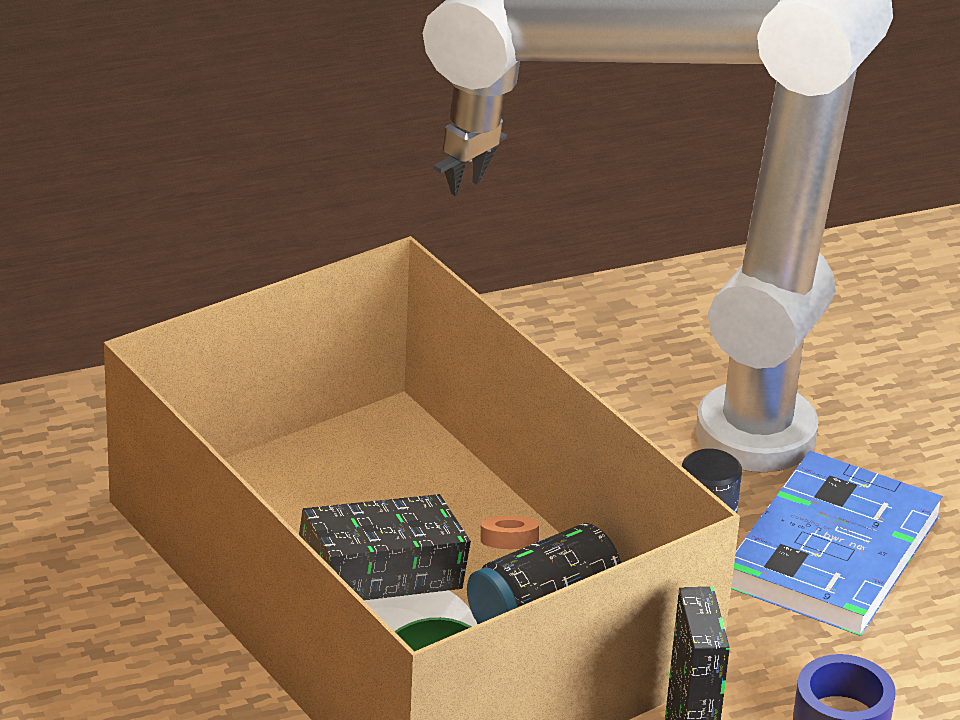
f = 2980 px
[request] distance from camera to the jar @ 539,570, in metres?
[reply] 3.15
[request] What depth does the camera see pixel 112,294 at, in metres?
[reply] 5.08
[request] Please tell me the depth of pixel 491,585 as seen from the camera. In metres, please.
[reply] 3.13
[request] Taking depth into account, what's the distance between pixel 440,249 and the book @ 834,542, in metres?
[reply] 2.03
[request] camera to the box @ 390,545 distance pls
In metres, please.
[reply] 3.17
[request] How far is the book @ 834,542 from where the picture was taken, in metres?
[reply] 3.30
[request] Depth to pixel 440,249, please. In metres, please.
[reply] 5.23
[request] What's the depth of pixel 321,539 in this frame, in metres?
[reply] 3.16
